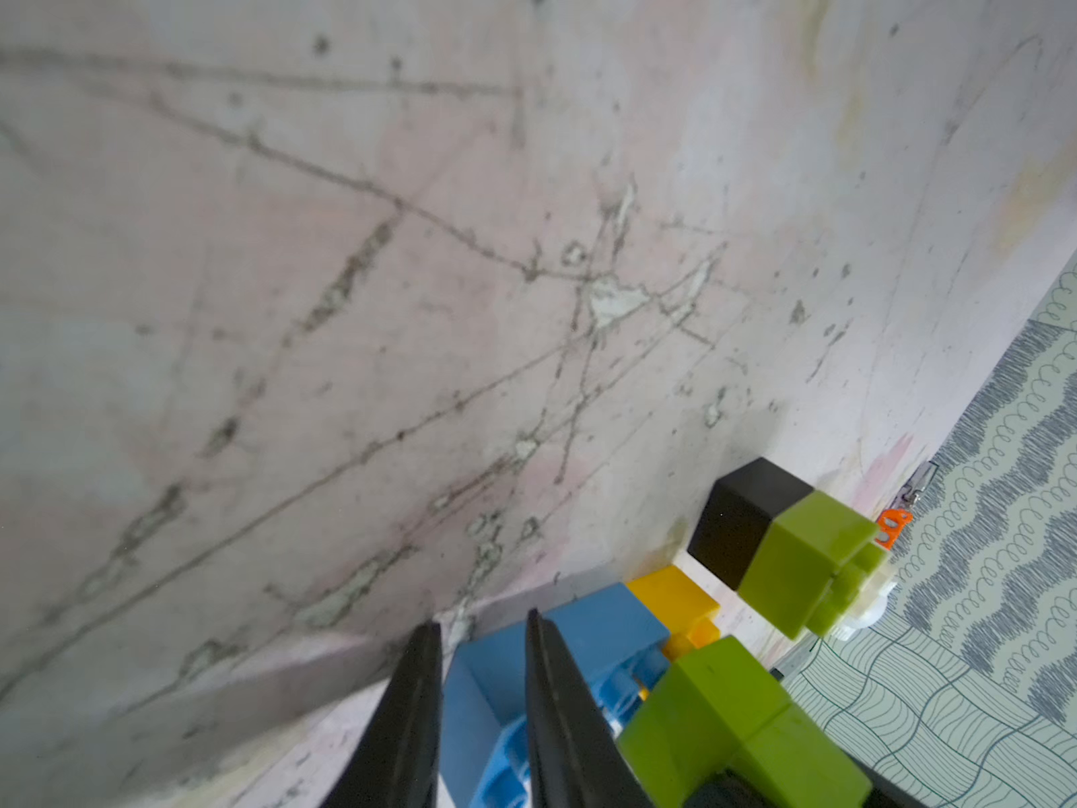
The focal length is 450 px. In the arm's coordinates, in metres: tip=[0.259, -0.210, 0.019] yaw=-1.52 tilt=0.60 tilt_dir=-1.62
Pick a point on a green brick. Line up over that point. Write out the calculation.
Green brick: pixel (819, 531)
Spot straight below the gripper: (465, 621)
Gap right in the picture ≈ 0.106 m
Gap up in the picture ≈ -0.010 m (measured in the arm's xy plane; from this camera angle, the point appears above the landing spot)
Picture right, in the arm's axes = (cos(yaw), sin(yaw)) = (cos(-1.52), sin(-1.52)) = (0.051, -0.999)
Picture up, in the arm's axes = (-sin(yaw), cos(yaw)) = (0.999, 0.051)
Move = gap right × picture right + gap up × picture up = 0.106 × (0.051, -0.999) + (-0.010) × (0.999, 0.051) = (-0.005, -0.106) m
Goal = tip + move = (0.259, -0.210) + (-0.005, -0.106) = (0.254, -0.316) m
Length of the move = √((-0.005)² + (-0.106)²) = 0.106 m
Lined up before moving (within 0.02 m)? 0.106 ≥ 0.02, so no
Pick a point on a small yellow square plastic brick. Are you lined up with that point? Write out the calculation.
Small yellow square plastic brick: pixel (671, 596)
Spot straight below the gripper: (465, 621)
Gap right in the picture ≈ 0.071 m
Gap up in the picture ≈ -0.036 m (measured in the arm's xy plane; from this camera angle, the point appears above the landing spot)
Picture right, in the arm's axes = (cos(yaw), sin(yaw)) = (cos(-1.52), sin(-1.52)) = (0.051, -0.999)
Picture up, in the arm's axes = (-sin(yaw), cos(yaw)) = (0.999, 0.051)
Move = gap right × picture right + gap up × picture up = 0.071 × (0.051, -0.999) + (-0.036) × (0.999, 0.051) = (-0.032, -0.073) m
Goal = tip + move = (0.259, -0.210) + (-0.032, -0.073) = (0.227, -0.283) m
Length of the move = √((-0.032)² + (-0.073)²) = 0.080 m
Lined up (within 0.02 m)? 0.080 ≥ 0.02, so no
